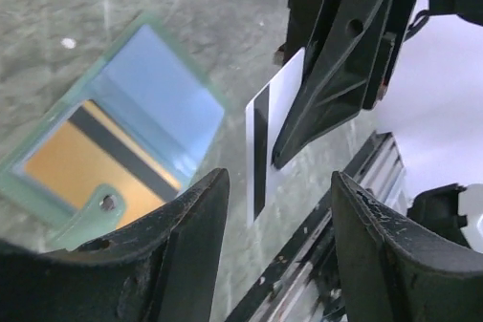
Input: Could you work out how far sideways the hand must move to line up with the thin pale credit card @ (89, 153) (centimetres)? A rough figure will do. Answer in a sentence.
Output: The left/right displacement of the thin pale credit card @ (89, 153) relative to the tool tip is 11 centimetres left.
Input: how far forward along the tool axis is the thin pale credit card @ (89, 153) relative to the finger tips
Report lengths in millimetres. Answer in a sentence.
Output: The gripper's remaining advance to be level with the thin pale credit card @ (89, 153) is 48 millimetres.
